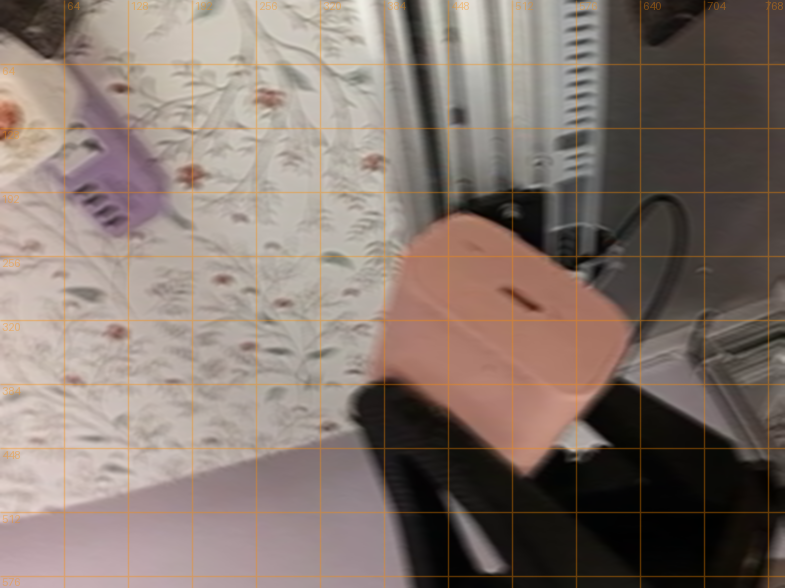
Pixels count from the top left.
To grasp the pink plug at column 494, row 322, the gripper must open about 3.9 centimeters.
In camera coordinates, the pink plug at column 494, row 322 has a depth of 10.5 centimeters.
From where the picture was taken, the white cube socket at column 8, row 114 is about 27.3 centimeters away.
